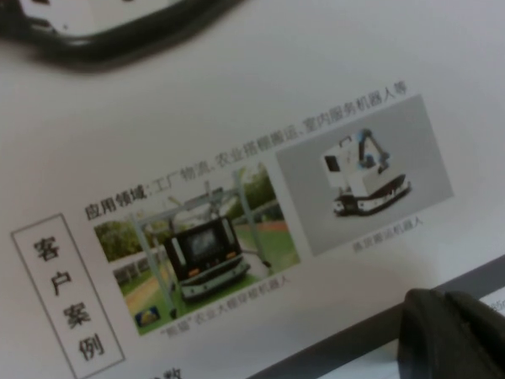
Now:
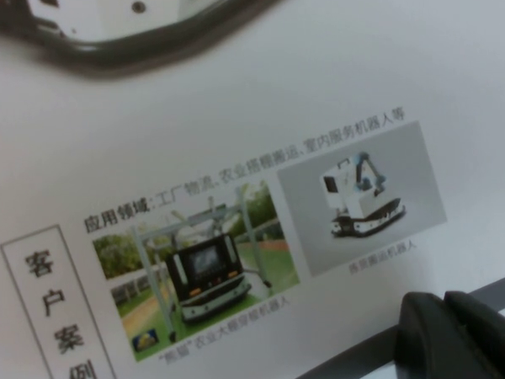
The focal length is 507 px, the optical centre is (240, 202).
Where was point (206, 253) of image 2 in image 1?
[203, 235]
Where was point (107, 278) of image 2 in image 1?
[109, 261]
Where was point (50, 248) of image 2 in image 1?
[55, 234]
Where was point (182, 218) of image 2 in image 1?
[178, 203]
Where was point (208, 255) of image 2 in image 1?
[205, 238]
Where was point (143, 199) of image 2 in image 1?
[140, 186]
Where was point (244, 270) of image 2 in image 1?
[242, 251]
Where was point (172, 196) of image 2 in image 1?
[169, 182]
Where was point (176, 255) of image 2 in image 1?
[174, 238]
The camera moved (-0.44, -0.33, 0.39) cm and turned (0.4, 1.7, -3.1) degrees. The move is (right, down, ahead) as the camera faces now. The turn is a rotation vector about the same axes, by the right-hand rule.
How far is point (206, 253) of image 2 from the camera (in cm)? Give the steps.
Same point in image 1: (203, 235)
Lens distortion: small
Without the rotation = (203, 235) rotated by (-0.4, -1.7, 3.1) degrees = (186, 236)
Disparity in x = 186 − 206 = -20 px
Pixels from centre = 186 − 240 = -54 px
Depth = (focal length × move right − pixels from centre × move ahead) / disparity = (507 × (-0.44) − (-54) × 0.39) / (-20) = (-223.08 − (-21.06)) / (-20) = -202.02 / (-20) = 10.1 cm
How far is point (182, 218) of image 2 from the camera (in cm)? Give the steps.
Same point in image 1: (178, 203)
Lens distortion: small
Without the rotation = (178, 203) rotated by (-0.4, -1.7, 3.1) degrees = (163, 203)
Disparity in x = 163 − 182 = -19 px
Pixels from centre = 163 − 240 = -77 px
Depth = (focal length × move right − pixels from centre × move ahead) / disparity = (507 × (-0.44) − (-77) × 0.39) / (-19) = (-223.08 − (-30.03)) / (-19) = -193.05 / (-19) = 10.2 cm
